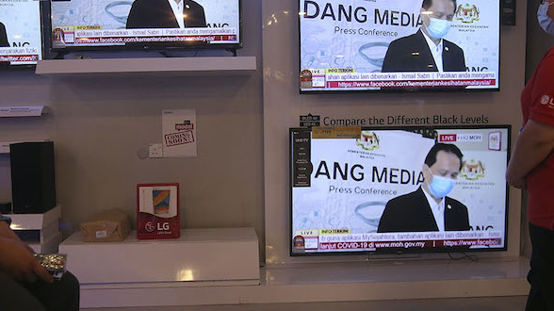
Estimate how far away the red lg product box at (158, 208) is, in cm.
322.7
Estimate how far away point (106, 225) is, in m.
3.154
